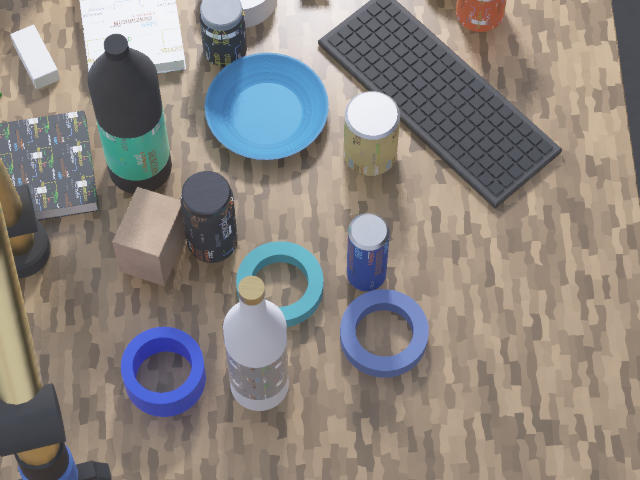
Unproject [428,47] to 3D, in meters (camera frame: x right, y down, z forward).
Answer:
(0.154, -0.273, 2.398)

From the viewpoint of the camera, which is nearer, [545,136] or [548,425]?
[548,425]

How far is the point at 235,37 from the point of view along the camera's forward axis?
2.339 meters

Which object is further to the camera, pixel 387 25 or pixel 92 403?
pixel 387 25

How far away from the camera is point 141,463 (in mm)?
2146

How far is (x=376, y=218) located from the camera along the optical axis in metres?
2.148

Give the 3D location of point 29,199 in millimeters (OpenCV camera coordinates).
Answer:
(-370, -52, 2151)

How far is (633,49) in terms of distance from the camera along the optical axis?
3413mm

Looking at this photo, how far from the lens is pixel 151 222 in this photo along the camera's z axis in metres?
2.193

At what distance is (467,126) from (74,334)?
1.999ft

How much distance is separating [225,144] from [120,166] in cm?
15.7

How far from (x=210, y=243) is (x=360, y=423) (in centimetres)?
30.5

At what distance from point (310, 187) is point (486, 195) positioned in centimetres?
24.1

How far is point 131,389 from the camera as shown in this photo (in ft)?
7.015

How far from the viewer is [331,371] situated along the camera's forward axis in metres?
2.201

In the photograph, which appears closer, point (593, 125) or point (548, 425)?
point (548, 425)

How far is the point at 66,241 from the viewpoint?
228.3 cm
